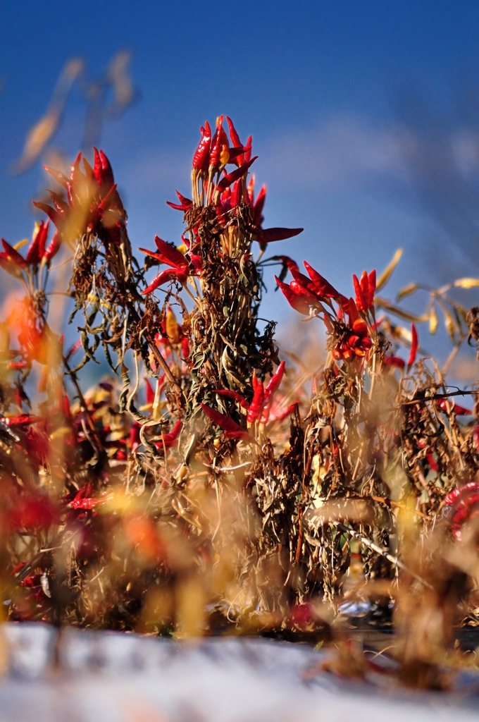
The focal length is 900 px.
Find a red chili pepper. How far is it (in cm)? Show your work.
Pixel: (272, 392)
Edges: (261, 423), (282, 361)
Size in pixels = √((282 - 261)² + (423 - 361)²) = 65 px
Real size ≈ 6.0 cm
Depth = focal length · real size / size in pixels = 900 · 6.0 / 65 = 83.1 cm
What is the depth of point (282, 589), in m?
0.840
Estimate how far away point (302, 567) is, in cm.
84.2
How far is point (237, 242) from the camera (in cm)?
81.8
